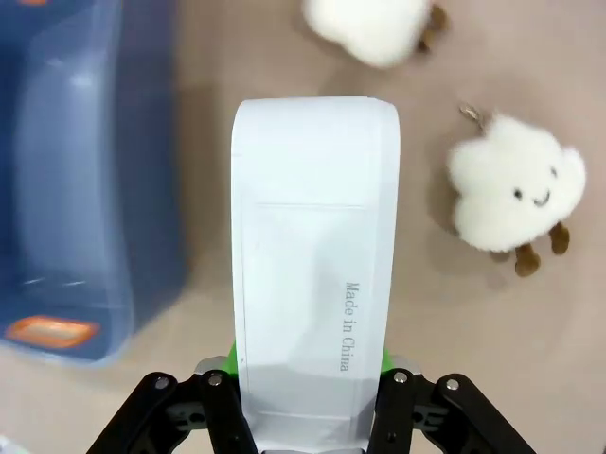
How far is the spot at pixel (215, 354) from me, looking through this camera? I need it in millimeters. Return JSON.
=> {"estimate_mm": 242}
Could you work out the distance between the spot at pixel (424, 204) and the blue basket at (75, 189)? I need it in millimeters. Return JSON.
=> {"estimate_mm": 269}
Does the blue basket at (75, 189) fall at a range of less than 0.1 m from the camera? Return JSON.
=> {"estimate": false}
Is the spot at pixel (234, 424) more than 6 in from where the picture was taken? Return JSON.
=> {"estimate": false}
